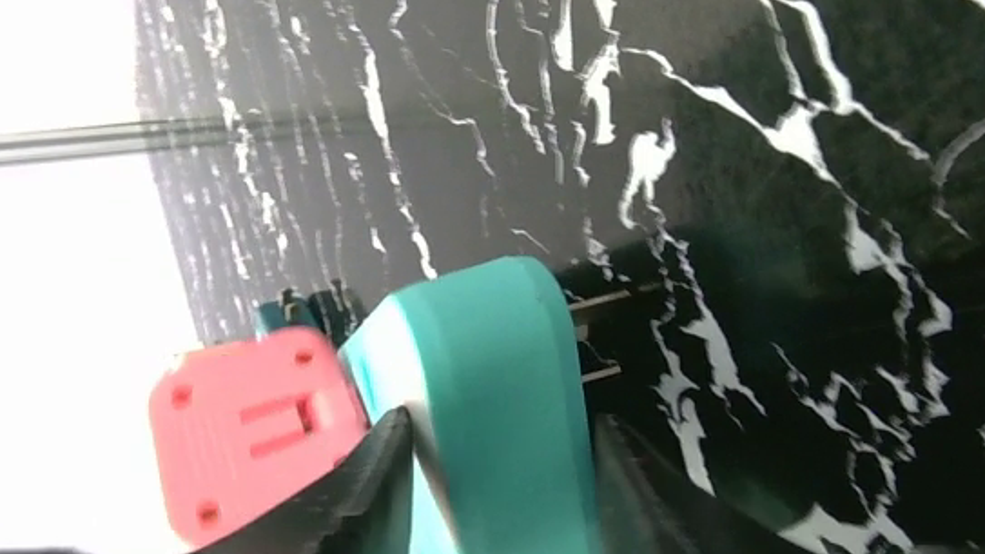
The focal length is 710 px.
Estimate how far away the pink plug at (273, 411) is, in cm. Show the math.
Physical size ≈ 5.8 cm
Edges: (158, 469), (345, 376)
Size in the image = √((345 - 158)² + (469 - 376)²) = 209 px
Distance from the camera = focal length · physical size / size in the image = 710 · 5.8 / 209 = 19.7 cm
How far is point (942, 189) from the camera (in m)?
0.093
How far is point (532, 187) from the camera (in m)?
0.175
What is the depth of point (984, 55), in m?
0.085
